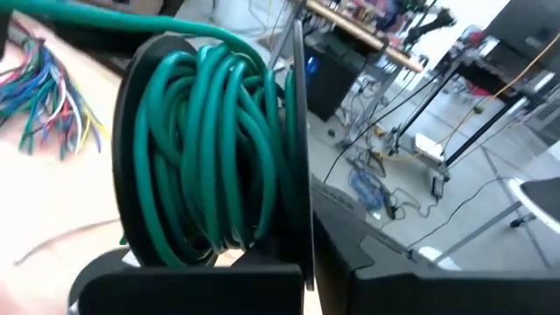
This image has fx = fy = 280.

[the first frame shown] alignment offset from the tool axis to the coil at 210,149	left: 1.2 inches, up: 1.1 inches
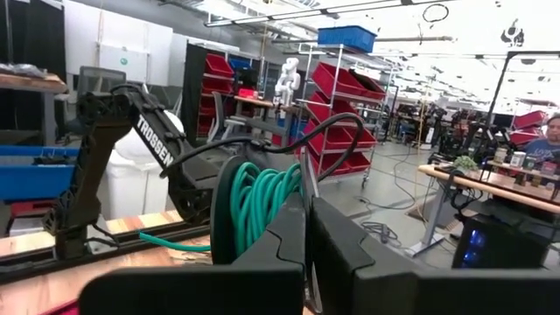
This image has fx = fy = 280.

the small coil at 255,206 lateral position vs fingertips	left: 0.8 inches
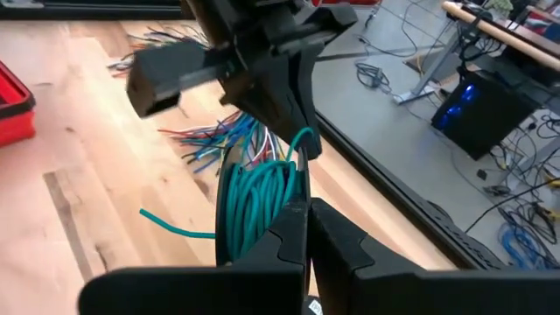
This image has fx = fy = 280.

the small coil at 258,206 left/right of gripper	left
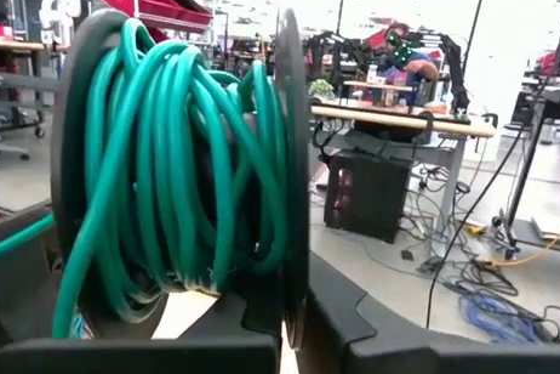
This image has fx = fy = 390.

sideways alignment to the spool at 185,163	left: 0.9 inches
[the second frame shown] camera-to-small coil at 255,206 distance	4.4 inches
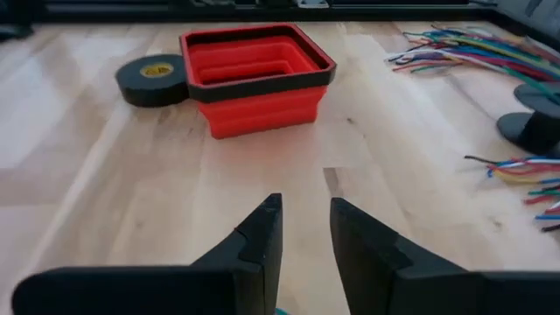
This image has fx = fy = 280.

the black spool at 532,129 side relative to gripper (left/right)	right
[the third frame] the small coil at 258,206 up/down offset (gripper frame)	up: 0.1 inches
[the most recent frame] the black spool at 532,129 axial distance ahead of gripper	4.9 inches
